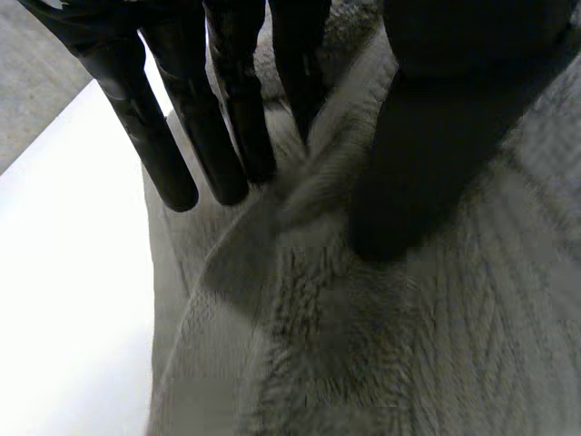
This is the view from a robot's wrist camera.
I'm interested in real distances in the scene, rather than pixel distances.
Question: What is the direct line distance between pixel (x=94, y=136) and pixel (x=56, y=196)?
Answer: 3.6 inches.

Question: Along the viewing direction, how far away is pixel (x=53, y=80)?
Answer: 20.0 inches.

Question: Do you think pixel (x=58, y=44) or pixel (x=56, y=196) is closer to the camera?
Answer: Pixel (x=56, y=196).

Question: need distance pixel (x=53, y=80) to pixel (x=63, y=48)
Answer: 1.9 inches.

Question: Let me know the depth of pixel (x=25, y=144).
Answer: 19.6 inches.

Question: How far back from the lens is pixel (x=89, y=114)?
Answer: 19.0 inches.

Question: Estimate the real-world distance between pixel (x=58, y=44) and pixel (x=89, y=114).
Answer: 4.9 inches.

